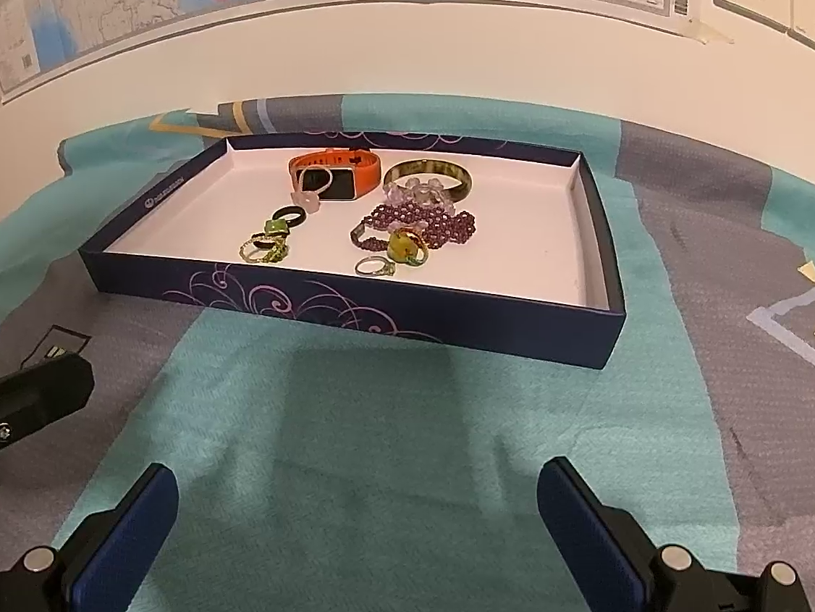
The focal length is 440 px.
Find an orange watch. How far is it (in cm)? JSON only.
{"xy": [338, 174], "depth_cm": 28.3}
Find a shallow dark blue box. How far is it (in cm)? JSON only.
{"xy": [551, 330], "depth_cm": 16.7}
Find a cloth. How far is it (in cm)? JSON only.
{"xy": [358, 602], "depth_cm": 11.9}
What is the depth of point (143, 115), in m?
0.458
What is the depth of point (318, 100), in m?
0.382
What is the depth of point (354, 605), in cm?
11.8
